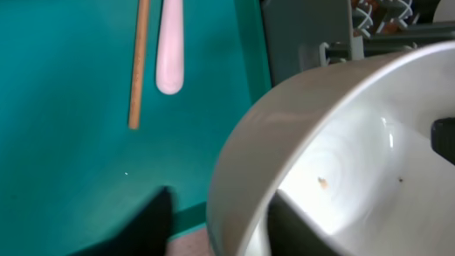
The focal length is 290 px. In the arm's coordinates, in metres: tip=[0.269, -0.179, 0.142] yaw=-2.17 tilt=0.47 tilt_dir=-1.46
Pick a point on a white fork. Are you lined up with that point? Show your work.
White fork: at (169, 80)
Where the gripper would land: (153, 114)
Offset right in the picture ≈ 0.012 m
Offset up in the picture ≈ 0.028 m
Picture right, in the arm's axes = (cos(yaw), sin(yaw)) = (cos(-2.17), sin(-2.17)) = (-0.564, -0.826)
Picture up, in the arm's axes = (-sin(yaw), cos(yaw)) = (0.826, -0.564)
Move = offset right × picture right + offset up × picture up = 0.012 × (-0.564, -0.826) + 0.028 × (0.826, -0.564) = (0.016, -0.026) m
New position = tip + move = (0.269, -0.179) + (0.016, -0.026) = (0.285, -0.205) m
Distance to move = √(0.016² + (-0.026)²) = 0.031 m
Lined up (within 0.02 m)? 0.031 ≥ 0.02, so no
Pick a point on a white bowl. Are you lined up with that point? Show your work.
White bowl: at (328, 143)
Where the gripper would land: (153, 114)
Offset right in the picture ≈ 0.051 m
Offset up in the picture ≈ 0.012 m (as if seen from straight overhead; perspective puts the point's pixel below the landing spot)
Picture right, in the arm's axes = (cos(yaw), sin(yaw)) = (cos(-2.17), sin(-2.17)) = (-0.564, -0.826)
Picture up, in the arm's axes = (-sin(yaw), cos(yaw)) = (0.826, -0.564)
Move = offset right × picture right + offset up × picture up = 0.051 × (-0.564, -0.826) + 0.012 × (0.826, -0.564) = (-0.019, -0.049) m
New position = tip + move = (0.269, -0.179) + (-0.019, -0.049) = (0.250, -0.228) m
Distance to move = √((-0.019)² + (-0.049)²) = 0.053 m
Lined up (within 0.02 m)? 0.053 ≥ 0.02, so no
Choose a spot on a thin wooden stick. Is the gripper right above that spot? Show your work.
Thin wooden stick: at (142, 40)
Where the gripper would land: (153, 114)
Offset right in the picture ≈ -0.008 m
Offset up in the picture ≈ 0.058 m
Picture right, in the arm's axes = (cos(yaw), sin(yaw)) = (cos(-2.17), sin(-2.17)) = (-0.564, -0.826)
Picture up, in the arm's axes = (-sin(yaw), cos(yaw)) = (0.826, -0.564)
Move = offset right × picture right + offset up × picture up = -0.008 × (-0.564, -0.826) + 0.058 × (0.826, -0.564) = (0.052, -0.026) m
New position = tip + move = (0.269, -0.179) + (0.052, -0.026) = (0.321, -0.205) m
Distance to move = √(0.052² + (-0.026)²) = 0.058 m
Lined up (within 0.02 m)? 0.058 ≥ 0.02, so no
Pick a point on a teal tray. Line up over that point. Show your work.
Teal tray: at (41, 150)
Where the gripper would land: (153, 114)
Offset right in the picture ≈ -0.081 m
Offset up in the picture ≈ -0.021 m
Picture right, in the arm's axes = (cos(yaw), sin(yaw)) = (cos(-2.17), sin(-2.17)) = (-0.564, -0.826)
Picture up, in the arm's axes = (-sin(yaw), cos(yaw)) = (0.826, -0.564)
Move = offset right × picture right + offset up × picture up = -0.081 × (-0.564, -0.826) + (-0.021) × (0.826, -0.564) = (0.028, 0.079) m
New position = tip + move = (0.269, -0.179) + (0.028, 0.079) = (0.297, -0.100) m
Distance to move = √(0.028² + 0.079²) = 0.084 m
Already lined up (within 0.02 m)? 0.084 ≥ 0.02, so no
